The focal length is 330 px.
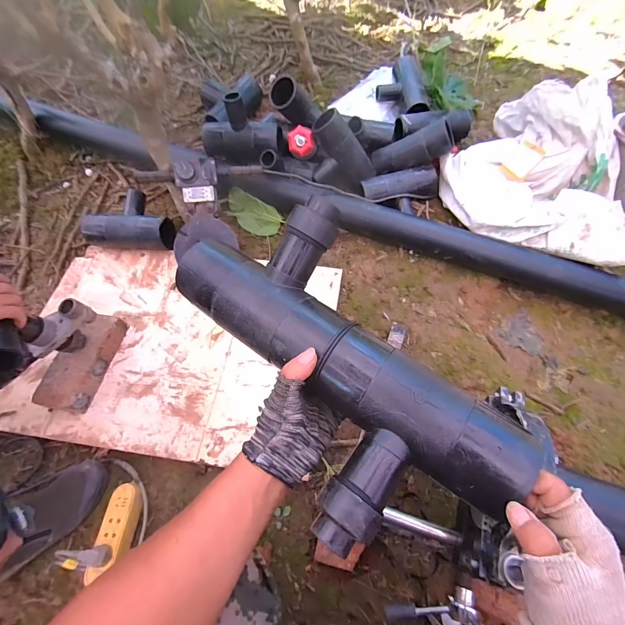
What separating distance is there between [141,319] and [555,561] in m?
0.95

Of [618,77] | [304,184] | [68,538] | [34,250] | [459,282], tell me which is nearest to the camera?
[68,538]

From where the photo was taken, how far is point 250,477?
317 millimetres

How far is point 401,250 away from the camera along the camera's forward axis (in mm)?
963

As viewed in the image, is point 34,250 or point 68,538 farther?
point 34,250

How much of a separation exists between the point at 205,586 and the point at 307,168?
1.05 metres

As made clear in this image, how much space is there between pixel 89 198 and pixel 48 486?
0.88 metres

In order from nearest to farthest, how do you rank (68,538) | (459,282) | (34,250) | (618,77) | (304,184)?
(68,538) → (459,282) → (304,184) → (34,250) → (618,77)

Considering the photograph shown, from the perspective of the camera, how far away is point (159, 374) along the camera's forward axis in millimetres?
839

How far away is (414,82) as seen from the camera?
1154mm

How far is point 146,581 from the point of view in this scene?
26.0 cm

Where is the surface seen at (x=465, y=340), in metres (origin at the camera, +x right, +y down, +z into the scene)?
(0.395, 0.073, 0.833)

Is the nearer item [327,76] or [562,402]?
[562,402]

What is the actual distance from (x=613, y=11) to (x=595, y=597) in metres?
2.30

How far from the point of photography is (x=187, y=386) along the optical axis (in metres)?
0.81

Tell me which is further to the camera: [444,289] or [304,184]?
[304,184]

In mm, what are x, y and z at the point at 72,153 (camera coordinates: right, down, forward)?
(-868, -576, 1294)

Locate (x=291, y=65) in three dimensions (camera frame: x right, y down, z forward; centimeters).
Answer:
(-8.2, -101.5, 141.9)

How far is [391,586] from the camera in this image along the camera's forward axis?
0.64 m

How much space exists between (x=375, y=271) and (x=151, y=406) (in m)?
0.66

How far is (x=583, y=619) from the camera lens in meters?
0.21

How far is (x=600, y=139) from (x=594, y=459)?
0.84m

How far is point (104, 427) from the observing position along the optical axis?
31.24 inches
